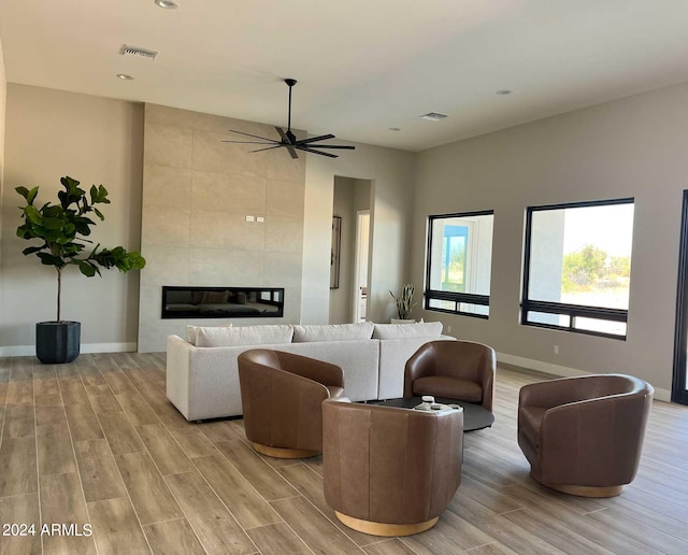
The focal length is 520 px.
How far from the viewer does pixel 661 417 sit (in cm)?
507

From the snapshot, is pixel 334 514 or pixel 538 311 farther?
pixel 538 311

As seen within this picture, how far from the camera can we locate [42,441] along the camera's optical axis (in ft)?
12.4

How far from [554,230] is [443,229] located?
237 cm

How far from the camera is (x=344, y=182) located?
1080 centimetres

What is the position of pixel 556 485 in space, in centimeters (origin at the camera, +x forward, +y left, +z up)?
(321, -130, -128)

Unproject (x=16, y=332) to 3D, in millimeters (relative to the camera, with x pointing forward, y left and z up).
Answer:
(6777, 4237, -717)

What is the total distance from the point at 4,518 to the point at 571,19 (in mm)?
5189

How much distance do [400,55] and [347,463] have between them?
413 centimetres

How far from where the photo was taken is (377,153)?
9.46 meters

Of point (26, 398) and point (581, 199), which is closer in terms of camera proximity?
point (26, 398)

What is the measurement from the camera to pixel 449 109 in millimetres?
7016

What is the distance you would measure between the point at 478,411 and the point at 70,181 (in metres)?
5.48

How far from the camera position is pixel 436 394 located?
4211mm

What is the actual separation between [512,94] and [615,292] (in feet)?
8.89

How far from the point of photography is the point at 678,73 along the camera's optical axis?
5426 mm

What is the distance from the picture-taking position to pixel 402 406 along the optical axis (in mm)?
3723

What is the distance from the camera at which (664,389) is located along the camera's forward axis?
578 centimetres

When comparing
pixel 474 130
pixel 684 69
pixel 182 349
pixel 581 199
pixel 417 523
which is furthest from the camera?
pixel 474 130

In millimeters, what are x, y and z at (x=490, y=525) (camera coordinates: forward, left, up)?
(2803, -785, -1326)

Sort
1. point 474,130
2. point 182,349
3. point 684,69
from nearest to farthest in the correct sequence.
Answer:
1. point 182,349
2. point 684,69
3. point 474,130

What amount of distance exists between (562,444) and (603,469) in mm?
275

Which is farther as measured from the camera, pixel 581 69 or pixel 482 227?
pixel 482 227
